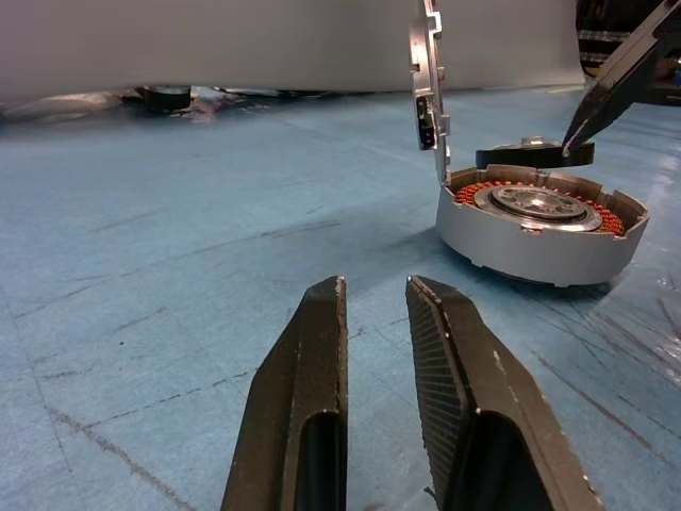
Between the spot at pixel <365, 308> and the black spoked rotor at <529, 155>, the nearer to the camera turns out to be the spot at pixel <365, 308>.
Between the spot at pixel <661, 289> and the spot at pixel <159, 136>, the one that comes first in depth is the spot at pixel <661, 289>.
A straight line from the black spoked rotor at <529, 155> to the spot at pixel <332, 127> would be 233mm long.
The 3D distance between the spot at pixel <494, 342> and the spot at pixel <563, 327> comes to 119mm.
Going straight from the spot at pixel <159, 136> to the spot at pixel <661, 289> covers 402mm.
